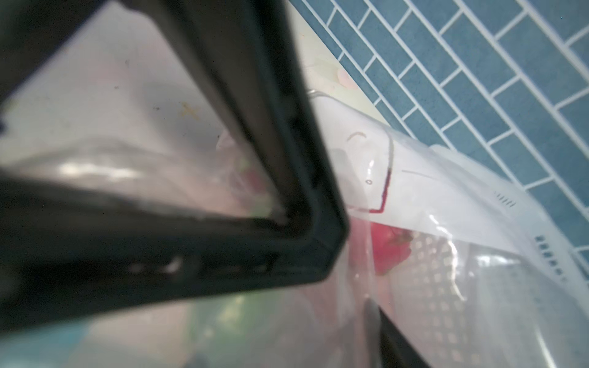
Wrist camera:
Prompt: Q: distance between the surface at <365, 75> and the surface at <359, 74>, in mm?
Response: Approximately 13 millimetres

Prompt: Give me the depth of the surface at <340, 12>. In mm, please.
Response: Approximately 421 millimetres

Prompt: How far away from the viewer does the surface at <426, 60> sit, in mm?
Response: Approximately 369 millimetres

Prompt: i need the depth for the surface at <100, 114>
In mm, please.
Response: Approximately 182 millimetres

Prompt: What's farther from the viewpoint: the surface at <365, 75> or the surface at <535, 26>?
Response: The surface at <365, 75>

Prompt: How far does the camera sit from the surface at <359, 74>, in mm?
Response: Approximately 450 millimetres

Prompt: Would you say the surface at <436, 49> sits under 200 millimetres away from the camera?
Response: No

